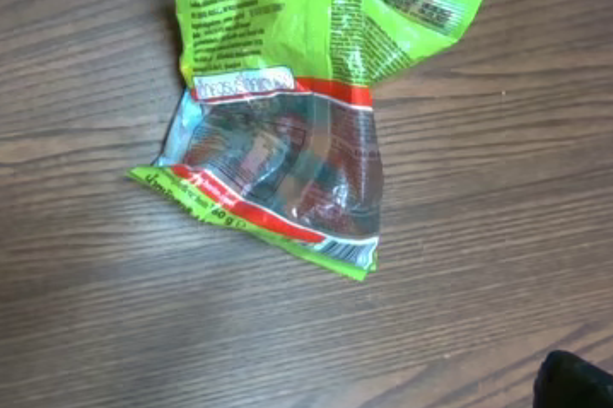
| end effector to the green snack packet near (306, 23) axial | 0.183 m. |
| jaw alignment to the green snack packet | Right 0.032 m / up 0.029 m. |
